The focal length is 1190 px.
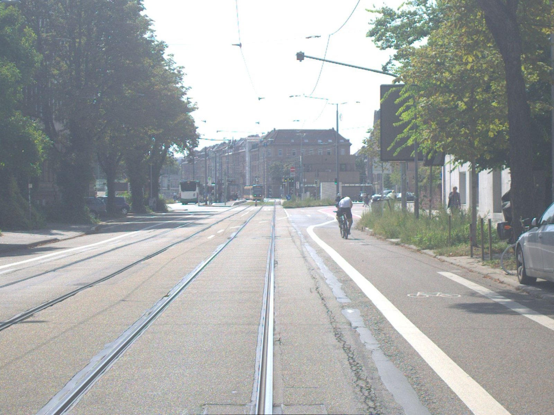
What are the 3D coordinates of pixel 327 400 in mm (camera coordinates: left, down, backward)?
(-373, 1422, -8797)

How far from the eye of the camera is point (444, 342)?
1207 cm

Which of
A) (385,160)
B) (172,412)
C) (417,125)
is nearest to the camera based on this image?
(172,412)

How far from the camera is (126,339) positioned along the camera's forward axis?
12504 millimetres

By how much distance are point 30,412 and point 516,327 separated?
6.97 metres

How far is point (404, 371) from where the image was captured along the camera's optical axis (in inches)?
398

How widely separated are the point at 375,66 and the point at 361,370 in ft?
105

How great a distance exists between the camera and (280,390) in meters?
9.21

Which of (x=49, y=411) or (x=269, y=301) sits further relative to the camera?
(x=269, y=301)

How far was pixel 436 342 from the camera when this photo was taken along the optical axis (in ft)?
40.0

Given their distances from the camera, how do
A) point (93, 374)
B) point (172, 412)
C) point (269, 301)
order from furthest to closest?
point (269, 301) → point (93, 374) → point (172, 412)

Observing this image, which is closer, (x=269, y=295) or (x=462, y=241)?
(x=269, y=295)

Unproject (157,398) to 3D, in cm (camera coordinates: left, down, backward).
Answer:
(89, 142, -884)

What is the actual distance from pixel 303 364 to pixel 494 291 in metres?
8.35

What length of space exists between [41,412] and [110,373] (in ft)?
6.07

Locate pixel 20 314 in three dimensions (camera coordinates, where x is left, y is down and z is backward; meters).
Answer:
(3.22, 1.34, -14.85)

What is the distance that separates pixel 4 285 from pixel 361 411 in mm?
12927

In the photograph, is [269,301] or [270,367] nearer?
[270,367]

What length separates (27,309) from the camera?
15782 millimetres

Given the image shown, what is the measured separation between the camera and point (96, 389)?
945cm

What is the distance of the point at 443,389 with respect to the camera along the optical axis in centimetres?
935

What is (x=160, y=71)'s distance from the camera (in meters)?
68.3

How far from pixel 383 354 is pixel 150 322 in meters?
3.88
